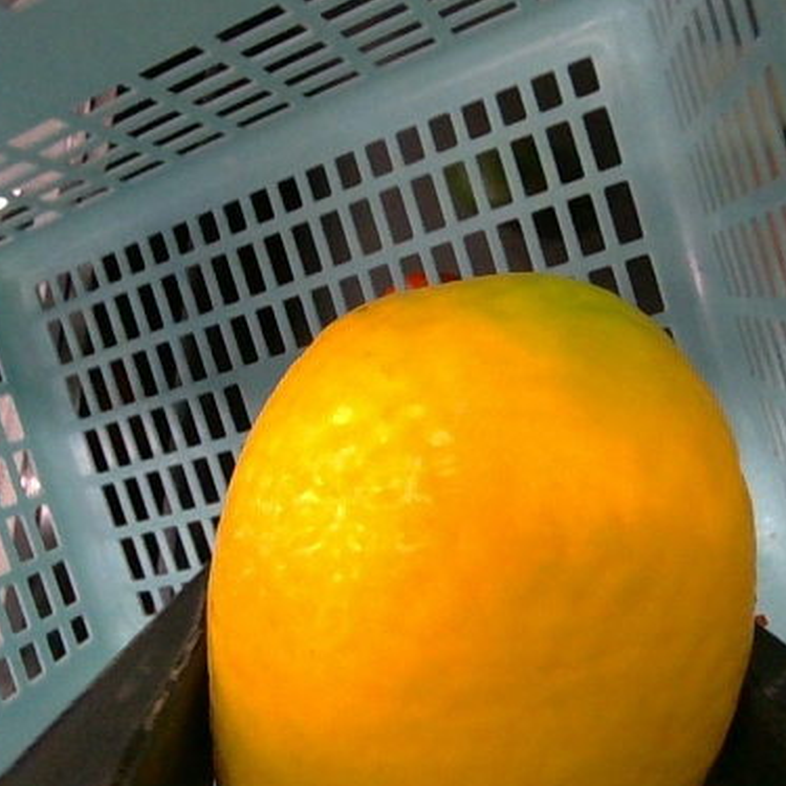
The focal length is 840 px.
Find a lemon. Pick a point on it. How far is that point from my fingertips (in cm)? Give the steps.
Where the fingertips would meet: pixel (436, 595), depth ≈ 10.0 cm
Lemon: pixel (481, 587), depth ≈ 6.4 cm
Forward = object depth - fingertip depth = 6.4 - 10.0 = -3.6 cm
Right of the fingertips ≈ 0.1 cm
Down from the fingertips ≈ -0.9 cm
Total distance = √(forward² + right² + down²) = √((-3.6)² + 0.1² + (-0.9)²) = 3.7 cm
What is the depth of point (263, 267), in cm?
35.1
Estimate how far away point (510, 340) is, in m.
0.07
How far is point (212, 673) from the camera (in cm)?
7.9
